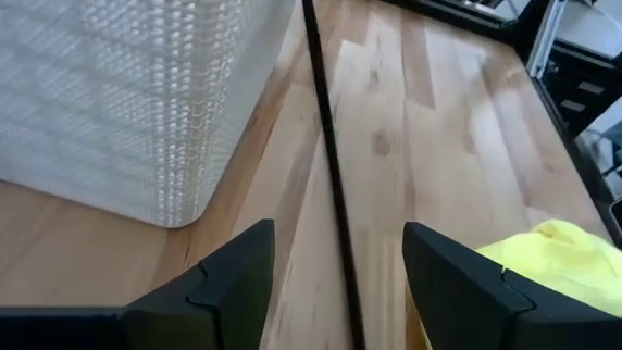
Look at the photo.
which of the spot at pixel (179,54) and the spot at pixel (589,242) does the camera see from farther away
Of the spot at pixel (179,54) and the spot at pixel (589,242), the one with the larger depth is the spot at pixel (589,242).
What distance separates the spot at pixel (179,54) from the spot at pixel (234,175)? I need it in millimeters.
A string stretched from the spot at pixel (179,54) to the spot at pixel (234,175) would measure 161 mm.
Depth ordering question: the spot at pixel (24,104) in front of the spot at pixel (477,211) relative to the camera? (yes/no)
yes
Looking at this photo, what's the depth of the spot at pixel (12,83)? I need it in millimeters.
The spot at pixel (12,83) lies at roughly 154 mm from the camera.
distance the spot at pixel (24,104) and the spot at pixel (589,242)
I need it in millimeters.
The spot at pixel (24,104) and the spot at pixel (589,242) are 372 mm apart.
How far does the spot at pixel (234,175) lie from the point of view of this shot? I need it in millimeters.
Along the camera's viewing axis, the spot at pixel (234,175) is 284 mm out.
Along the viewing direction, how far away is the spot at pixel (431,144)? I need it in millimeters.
The spot at pixel (431,144) lies at roughly 389 mm from the camera.
